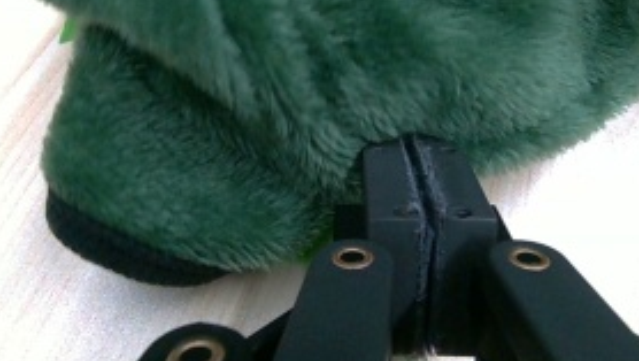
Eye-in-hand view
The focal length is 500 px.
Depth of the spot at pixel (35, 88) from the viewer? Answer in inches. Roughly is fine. 6
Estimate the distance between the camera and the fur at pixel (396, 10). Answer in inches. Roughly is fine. 4
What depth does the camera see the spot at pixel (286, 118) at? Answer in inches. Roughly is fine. 4
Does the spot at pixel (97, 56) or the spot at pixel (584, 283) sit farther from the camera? spot at pixel (97, 56)
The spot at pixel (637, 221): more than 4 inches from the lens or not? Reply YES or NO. YES.
